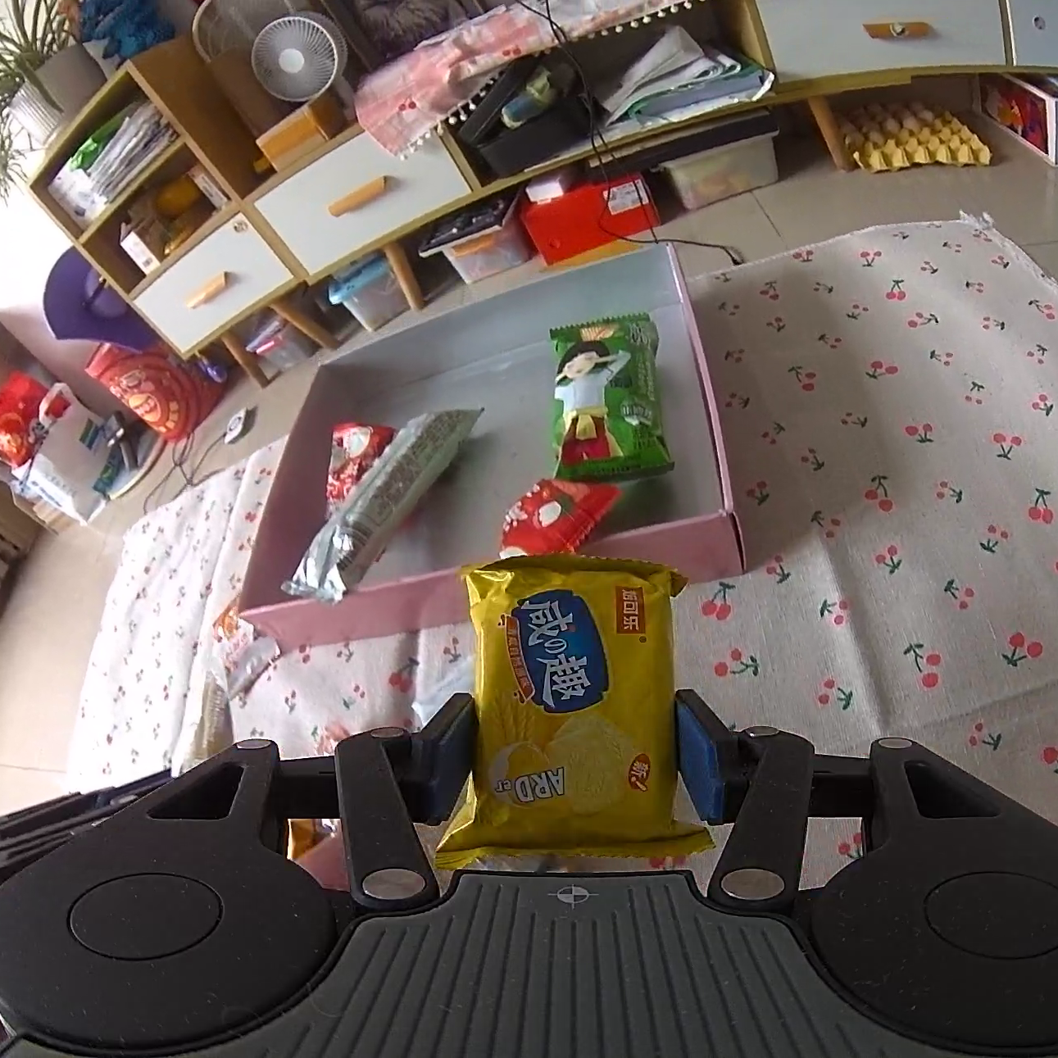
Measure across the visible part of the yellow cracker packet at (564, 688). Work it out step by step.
True span ≈ 6.0 cm
Edge pixels: (557, 554), (574, 854)
Apparent span = √((574 − 557)² + (854 − 554)²) = 300 px
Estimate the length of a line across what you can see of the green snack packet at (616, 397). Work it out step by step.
True span ≈ 4.7 cm
Edge pixels: (554, 405), (658, 393)
Apparent span = √((658 − 554)² + (405 − 393)²) = 105 px
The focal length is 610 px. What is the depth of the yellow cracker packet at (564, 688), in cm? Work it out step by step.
Distance = focal length × true span / apparent span = 610 × 6.0 / 300 = 12.2 cm
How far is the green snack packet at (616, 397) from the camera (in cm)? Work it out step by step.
Distance = focal length × true span / apparent span = 610 × 4.7 / 105 = 27.3 cm
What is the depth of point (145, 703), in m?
0.36
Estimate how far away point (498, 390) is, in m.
0.36
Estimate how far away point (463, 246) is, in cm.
101.4
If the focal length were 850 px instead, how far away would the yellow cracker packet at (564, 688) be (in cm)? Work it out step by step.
Distance = focal length × true span / apparent span = 850 × 6.0 / 300 = 17.0 cm
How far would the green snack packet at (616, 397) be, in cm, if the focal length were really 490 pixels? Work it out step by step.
Distance = focal length × true span / apparent span = 490 × 4.7 / 105 = 21.9 cm
